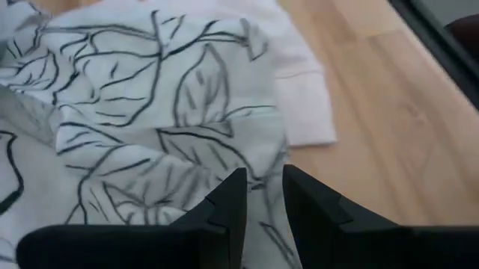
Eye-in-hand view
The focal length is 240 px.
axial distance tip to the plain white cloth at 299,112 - 39 mm
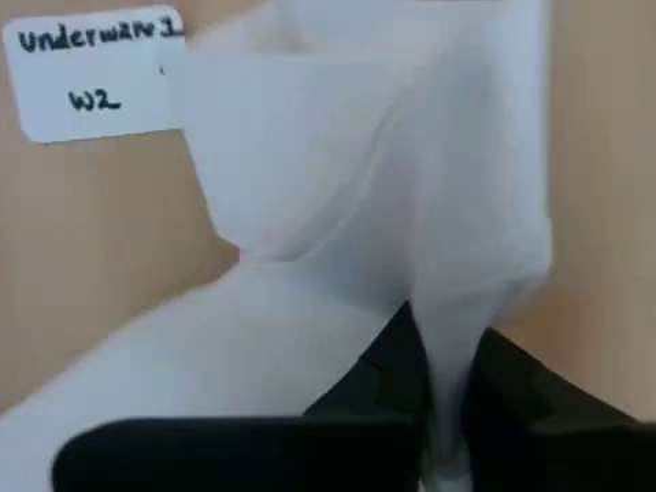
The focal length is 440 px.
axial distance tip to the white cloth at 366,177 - 39 mm
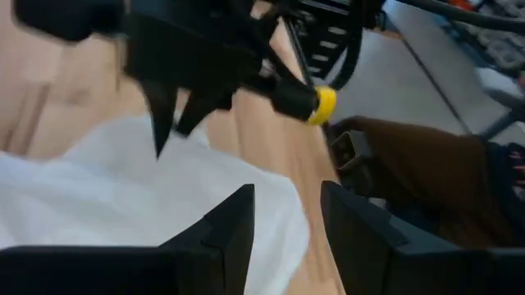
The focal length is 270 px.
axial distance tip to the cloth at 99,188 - 138 mm
